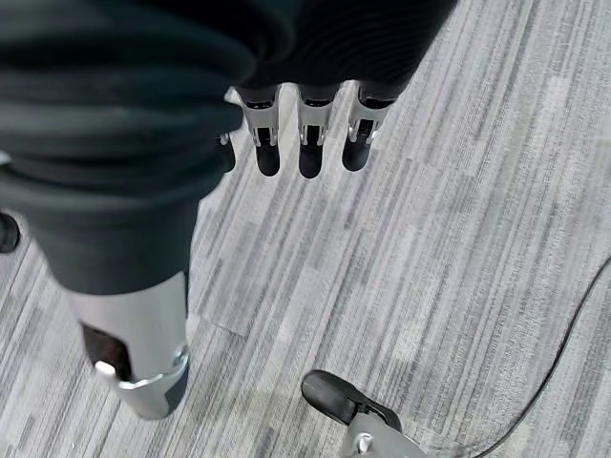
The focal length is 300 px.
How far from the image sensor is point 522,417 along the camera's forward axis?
50.3 cm

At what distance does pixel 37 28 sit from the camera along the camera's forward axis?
0.134 feet

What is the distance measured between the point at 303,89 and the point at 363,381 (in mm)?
550

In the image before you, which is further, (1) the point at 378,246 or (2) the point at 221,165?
(1) the point at 378,246

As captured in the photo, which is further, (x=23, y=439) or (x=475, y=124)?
(x=23, y=439)

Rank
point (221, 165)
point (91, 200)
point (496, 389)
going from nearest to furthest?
point (91, 200) < point (221, 165) < point (496, 389)

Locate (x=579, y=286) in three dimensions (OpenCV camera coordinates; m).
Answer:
(0.491, 0.074, 0.507)

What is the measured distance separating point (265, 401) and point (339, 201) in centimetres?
41.9

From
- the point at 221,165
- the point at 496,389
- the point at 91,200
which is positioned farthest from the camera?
the point at 496,389

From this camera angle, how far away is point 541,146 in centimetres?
54.8

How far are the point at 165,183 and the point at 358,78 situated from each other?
74mm

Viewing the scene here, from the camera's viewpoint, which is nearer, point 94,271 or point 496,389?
point 94,271

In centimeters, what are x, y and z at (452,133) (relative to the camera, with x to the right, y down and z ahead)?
(30.9, -21.0, 57.7)

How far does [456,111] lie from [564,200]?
0.815ft

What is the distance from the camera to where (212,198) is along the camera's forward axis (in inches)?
25.69

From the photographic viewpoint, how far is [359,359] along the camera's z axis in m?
0.56

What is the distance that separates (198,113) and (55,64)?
0.080ft

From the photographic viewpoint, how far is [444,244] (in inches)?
21.81

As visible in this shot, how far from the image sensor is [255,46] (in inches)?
2.59

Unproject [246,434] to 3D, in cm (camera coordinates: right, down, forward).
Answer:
(-8.7, 38.1, 59.9)

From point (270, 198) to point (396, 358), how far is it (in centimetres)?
39.1

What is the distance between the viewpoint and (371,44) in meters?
0.08

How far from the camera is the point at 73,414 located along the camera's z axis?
674 millimetres
